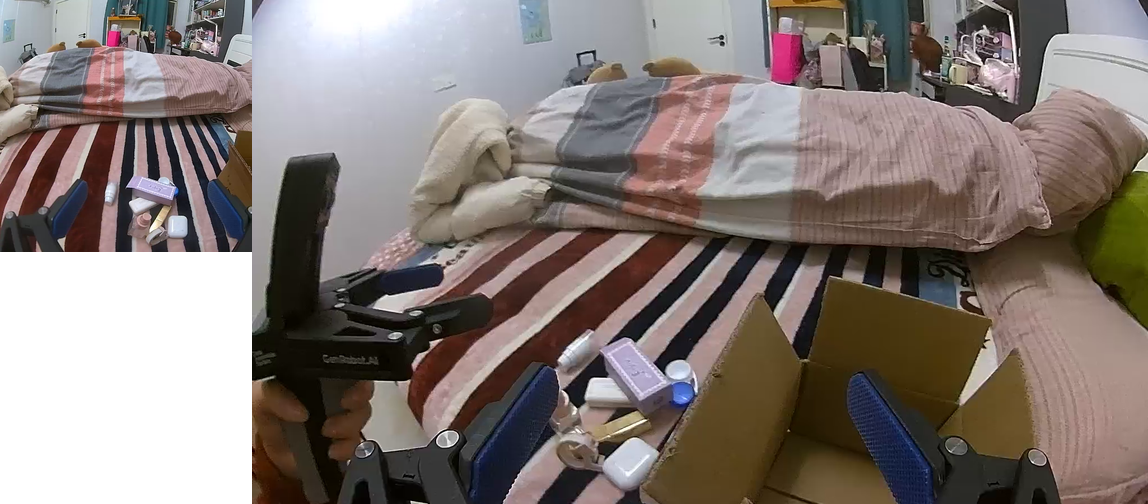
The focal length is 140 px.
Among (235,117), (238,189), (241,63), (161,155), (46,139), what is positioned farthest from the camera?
(241,63)

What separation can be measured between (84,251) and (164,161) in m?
0.323

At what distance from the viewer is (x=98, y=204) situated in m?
0.283

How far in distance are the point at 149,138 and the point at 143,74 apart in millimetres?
260

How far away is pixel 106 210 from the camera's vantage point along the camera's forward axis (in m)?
0.271

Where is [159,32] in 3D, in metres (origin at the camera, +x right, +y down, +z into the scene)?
(0.553, -1.801, 2.249)

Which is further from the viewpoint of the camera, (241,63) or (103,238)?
(241,63)

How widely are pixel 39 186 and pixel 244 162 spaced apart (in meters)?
0.462

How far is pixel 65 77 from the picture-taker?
53.5cm

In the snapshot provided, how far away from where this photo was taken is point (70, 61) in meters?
0.563

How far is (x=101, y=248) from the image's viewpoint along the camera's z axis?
0.643 feet

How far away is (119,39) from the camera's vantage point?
7.509ft

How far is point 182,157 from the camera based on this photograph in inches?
15.91

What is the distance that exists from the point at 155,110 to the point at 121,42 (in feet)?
7.721

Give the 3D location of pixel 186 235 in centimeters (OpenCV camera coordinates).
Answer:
(11.3, 22.0, 20.3)

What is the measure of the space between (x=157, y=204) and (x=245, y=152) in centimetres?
24.4

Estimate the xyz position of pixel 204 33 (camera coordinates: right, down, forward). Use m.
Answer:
(1.095, -1.436, 1.553)

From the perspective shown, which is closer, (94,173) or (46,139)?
(94,173)

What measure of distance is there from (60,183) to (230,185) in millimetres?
409

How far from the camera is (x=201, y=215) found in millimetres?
243

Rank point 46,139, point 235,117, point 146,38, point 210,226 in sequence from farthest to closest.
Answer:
point 146,38
point 235,117
point 46,139
point 210,226

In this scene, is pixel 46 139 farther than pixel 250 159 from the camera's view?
Yes

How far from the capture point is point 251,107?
0.544 metres
